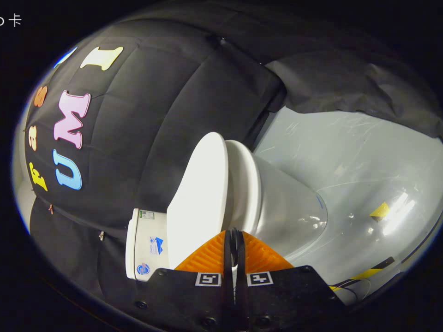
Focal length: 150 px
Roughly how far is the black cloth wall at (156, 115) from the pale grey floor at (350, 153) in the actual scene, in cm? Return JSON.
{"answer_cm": 102.0}
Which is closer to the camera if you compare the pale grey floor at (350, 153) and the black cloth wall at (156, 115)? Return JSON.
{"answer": "pale grey floor"}
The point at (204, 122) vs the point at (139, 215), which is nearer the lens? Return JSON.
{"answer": "point at (139, 215)"}
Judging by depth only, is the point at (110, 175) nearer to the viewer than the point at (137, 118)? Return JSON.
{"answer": false}
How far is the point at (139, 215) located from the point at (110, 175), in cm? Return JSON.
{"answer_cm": 47.0}
